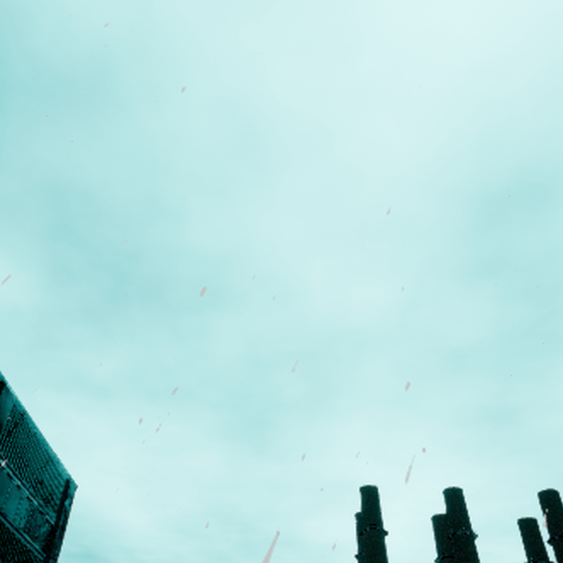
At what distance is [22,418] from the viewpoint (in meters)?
20.8

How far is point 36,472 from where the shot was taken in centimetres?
2150

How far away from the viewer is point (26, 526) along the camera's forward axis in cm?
2037

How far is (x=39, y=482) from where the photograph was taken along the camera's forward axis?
71.3 ft

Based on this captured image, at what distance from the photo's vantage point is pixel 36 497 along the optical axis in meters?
21.3

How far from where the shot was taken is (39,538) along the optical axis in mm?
21455
